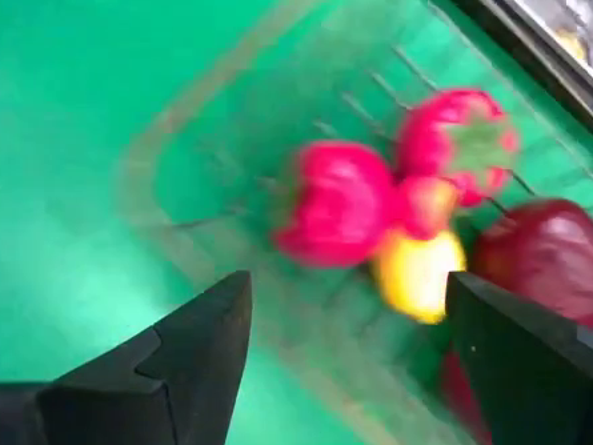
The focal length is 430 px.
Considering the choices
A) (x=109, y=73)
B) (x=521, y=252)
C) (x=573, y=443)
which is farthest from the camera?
(x=109, y=73)

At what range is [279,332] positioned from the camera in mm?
264

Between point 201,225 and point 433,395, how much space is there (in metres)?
0.182

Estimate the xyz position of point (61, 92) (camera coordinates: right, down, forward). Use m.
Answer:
(-0.136, -0.075, 0.257)

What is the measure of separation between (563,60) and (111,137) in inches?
11.88

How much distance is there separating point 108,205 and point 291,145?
0.114 metres

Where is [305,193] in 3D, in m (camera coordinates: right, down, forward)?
(0.005, -0.014, 0.210)

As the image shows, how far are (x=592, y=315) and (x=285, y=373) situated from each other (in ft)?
0.573

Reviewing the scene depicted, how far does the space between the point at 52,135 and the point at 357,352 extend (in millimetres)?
222

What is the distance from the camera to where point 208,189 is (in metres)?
0.264

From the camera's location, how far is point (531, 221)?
232mm

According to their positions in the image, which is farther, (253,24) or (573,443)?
(253,24)

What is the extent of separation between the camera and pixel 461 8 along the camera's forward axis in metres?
0.296

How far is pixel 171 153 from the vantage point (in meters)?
0.263

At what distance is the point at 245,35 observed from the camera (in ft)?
0.901

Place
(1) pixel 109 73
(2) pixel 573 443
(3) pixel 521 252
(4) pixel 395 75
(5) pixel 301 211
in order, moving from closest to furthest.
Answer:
(2) pixel 573 443 → (5) pixel 301 211 → (3) pixel 521 252 → (1) pixel 109 73 → (4) pixel 395 75

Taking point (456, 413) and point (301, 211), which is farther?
point (456, 413)

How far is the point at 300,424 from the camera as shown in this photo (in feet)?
0.858

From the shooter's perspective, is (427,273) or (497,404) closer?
(497,404)

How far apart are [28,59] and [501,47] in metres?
0.305

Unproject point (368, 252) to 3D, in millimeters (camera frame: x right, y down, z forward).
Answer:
(37, 15, 218)

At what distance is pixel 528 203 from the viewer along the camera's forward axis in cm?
24.5

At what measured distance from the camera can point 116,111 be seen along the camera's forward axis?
26.0 cm
